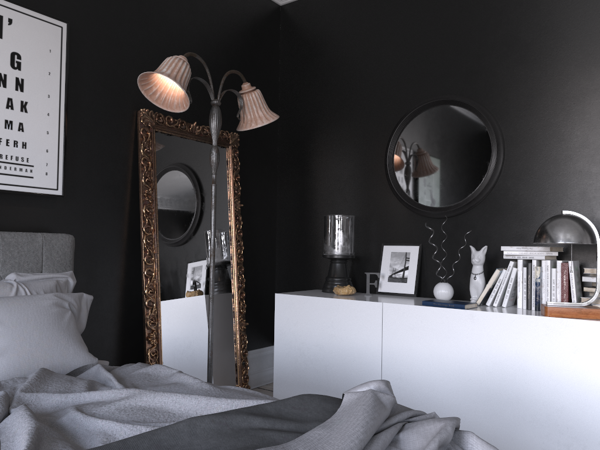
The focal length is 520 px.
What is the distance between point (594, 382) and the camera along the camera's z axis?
271 cm

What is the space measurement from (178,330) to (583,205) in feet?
9.38

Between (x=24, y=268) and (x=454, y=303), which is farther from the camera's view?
(x=454, y=303)

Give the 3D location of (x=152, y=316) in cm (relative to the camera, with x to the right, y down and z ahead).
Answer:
(-100, 55, 352)

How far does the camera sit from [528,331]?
2.91m

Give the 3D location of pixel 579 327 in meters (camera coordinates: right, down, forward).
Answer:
(1.49, 0.49, 2.76)

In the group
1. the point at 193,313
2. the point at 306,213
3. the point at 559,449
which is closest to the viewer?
the point at 559,449

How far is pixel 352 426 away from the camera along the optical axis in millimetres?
1444

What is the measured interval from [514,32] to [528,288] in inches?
71.1

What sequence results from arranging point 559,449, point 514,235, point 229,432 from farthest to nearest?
point 514,235, point 559,449, point 229,432

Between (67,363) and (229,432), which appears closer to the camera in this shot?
(229,432)

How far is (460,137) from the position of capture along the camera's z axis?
381 centimetres

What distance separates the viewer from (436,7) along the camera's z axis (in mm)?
3983

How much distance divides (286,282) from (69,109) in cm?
236

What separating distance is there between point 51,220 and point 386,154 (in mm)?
2481

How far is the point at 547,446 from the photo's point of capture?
9.30ft

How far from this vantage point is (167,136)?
3799 millimetres

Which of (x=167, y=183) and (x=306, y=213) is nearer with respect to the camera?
(x=167, y=183)

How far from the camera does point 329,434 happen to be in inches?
57.0

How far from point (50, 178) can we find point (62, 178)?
7 centimetres

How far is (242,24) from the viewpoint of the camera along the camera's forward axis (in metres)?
4.49

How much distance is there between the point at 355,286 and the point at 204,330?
1.29 m

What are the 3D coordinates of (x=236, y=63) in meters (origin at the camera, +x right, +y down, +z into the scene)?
(-0.54, -1.47, 4.43)
